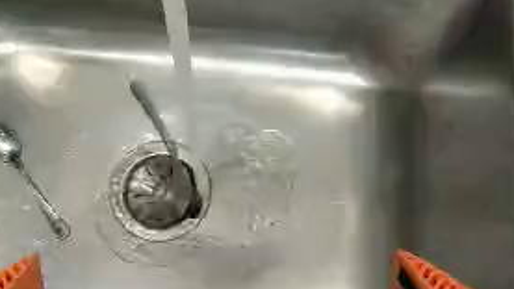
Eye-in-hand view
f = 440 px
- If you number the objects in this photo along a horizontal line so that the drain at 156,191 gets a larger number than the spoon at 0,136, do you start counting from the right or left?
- Left
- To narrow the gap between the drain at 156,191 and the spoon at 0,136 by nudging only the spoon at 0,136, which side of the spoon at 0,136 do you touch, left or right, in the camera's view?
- Left
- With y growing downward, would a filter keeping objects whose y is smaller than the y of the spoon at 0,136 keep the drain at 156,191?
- No
